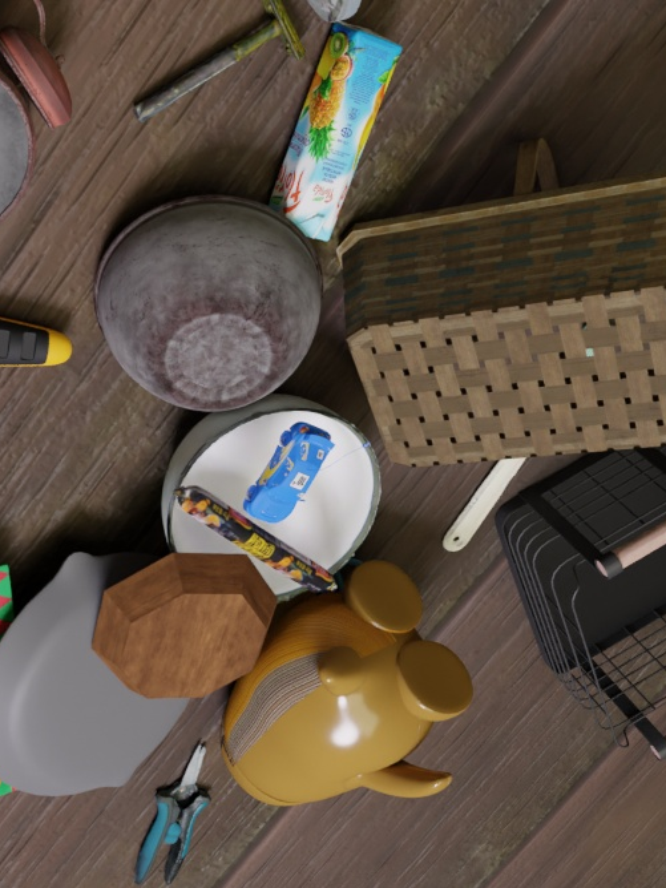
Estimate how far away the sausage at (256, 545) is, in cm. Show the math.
Edge pixels: (176, 489), (331, 591)
Physical size ≈ 12.2 cm
Size in the image = √((331 - 176)² + (591 - 489)²) = 186 px
Focal length ≈ 1220 px
Distance = focal length × physical size / size in the image = 1220 × 12.2 / 186 = 80.0 cm
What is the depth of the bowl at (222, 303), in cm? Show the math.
Edge pixels: (94, 303), (322, 303)
Physical size ≈ 14.0 cm
Size in the image = 322 - 94 = 228 px
Distance = focal length × physical size / size in the image = 1220 × 14.0 / 228 = 74.9 cm
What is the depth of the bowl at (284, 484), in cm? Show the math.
Edge pixels: (161, 484), (381, 484)
Physical size ≈ 15.1 cm
Size in the image = 381 - 161 = 220 px
Distance = focal length × physical size / size in the image = 1220 × 15.1 / 220 = 83.7 cm
